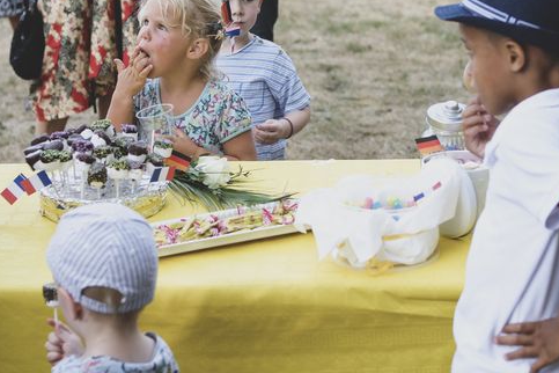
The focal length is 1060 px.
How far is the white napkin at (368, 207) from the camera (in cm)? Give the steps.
Edge pixels: (297, 223), (459, 192)
Actual size ≈ 34.6 cm
Size in pixels = sqrt((459 - 297)^2 + (223 - 192)^2) = 165 px
Distance = focal length * actual size / size in pixels = 1060 * 34.6 / 165 = 222.3 cm
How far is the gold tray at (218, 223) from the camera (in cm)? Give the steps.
Edge pixels: (156, 241), (296, 214)
Actual size ≈ 31.7 cm
Size in pixels = sqrt((296 - 156)^2 + (241 - 214)^2) = 143 px
Distance = focal length * actual size / size in pixels = 1060 * 31.7 / 143 = 235.0 cm
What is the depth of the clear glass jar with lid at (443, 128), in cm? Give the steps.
Edge pixels: (447, 100), (447, 150)
Actual size ≈ 12.0 cm
Size in pixels = 150 - 100 = 50 px
Distance = focal length * actual size / size in pixels = 1060 * 12.0 / 50 = 254.4 cm
